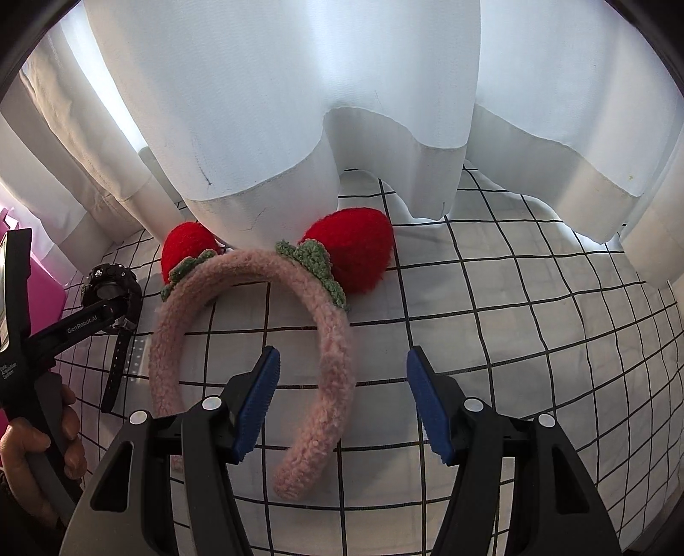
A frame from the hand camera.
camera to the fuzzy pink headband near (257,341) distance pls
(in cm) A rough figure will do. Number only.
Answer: 17
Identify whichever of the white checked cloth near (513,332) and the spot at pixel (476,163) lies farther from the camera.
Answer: spot at pixel (476,163)
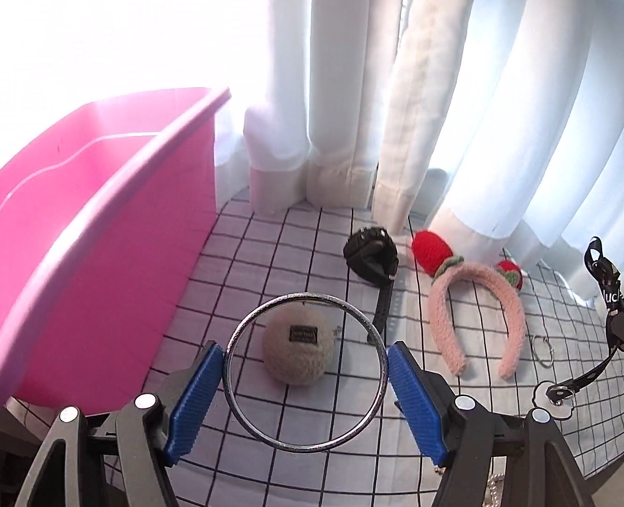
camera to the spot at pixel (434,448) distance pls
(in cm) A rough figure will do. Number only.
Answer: 6
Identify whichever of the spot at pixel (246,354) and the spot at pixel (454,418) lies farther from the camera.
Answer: spot at pixel (246,354)
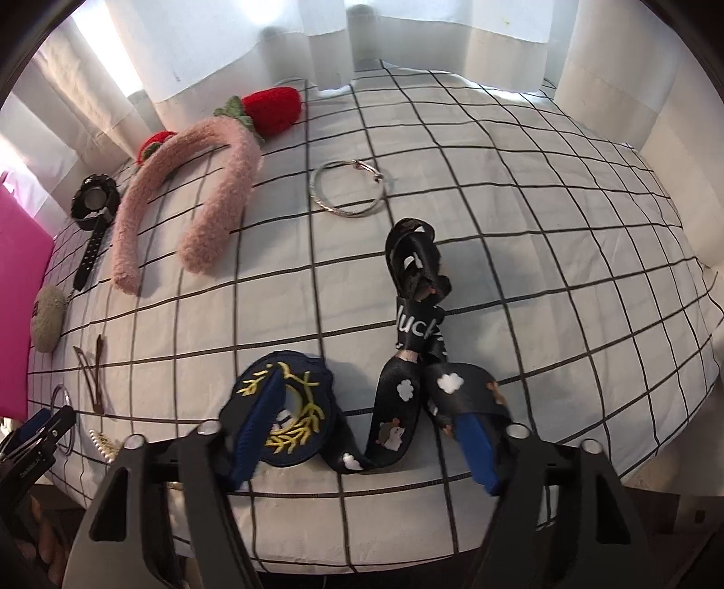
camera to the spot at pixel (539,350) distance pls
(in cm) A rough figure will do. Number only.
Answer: 12
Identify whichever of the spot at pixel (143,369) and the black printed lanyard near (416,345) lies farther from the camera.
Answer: spot at pixel (143,369)
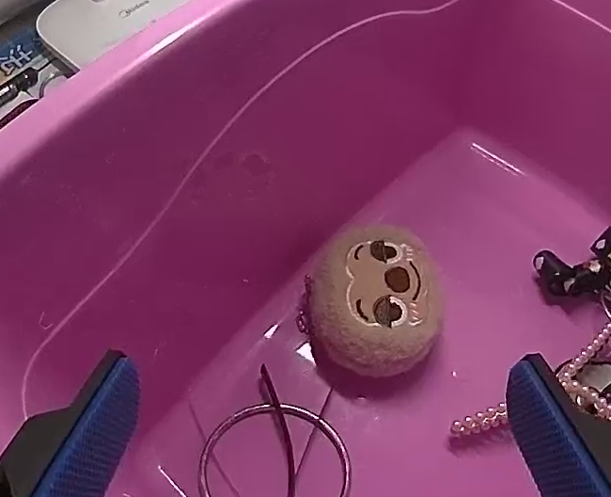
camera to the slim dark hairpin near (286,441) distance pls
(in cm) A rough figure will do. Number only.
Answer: 27
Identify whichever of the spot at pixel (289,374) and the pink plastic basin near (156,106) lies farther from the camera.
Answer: spot at pixel (289,374)
